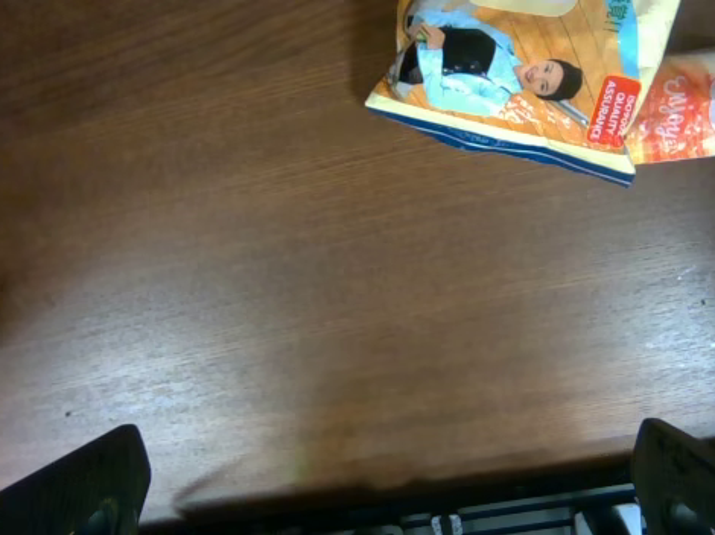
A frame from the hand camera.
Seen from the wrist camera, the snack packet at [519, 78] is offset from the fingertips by 2 inches right.
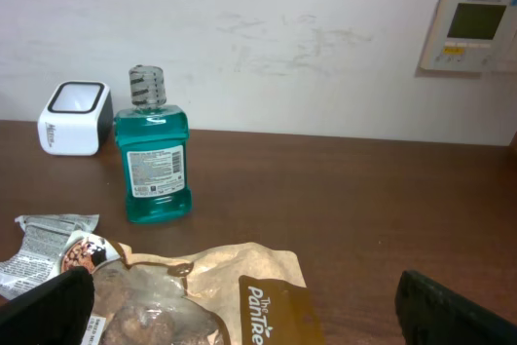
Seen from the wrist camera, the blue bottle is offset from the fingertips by 4 inches left.
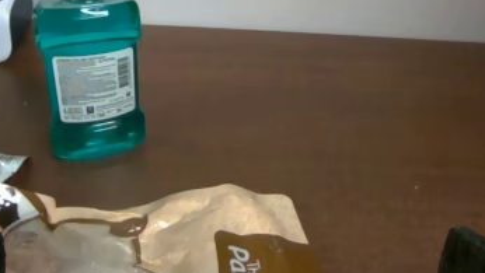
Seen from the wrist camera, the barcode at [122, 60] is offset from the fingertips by 3 inches left.
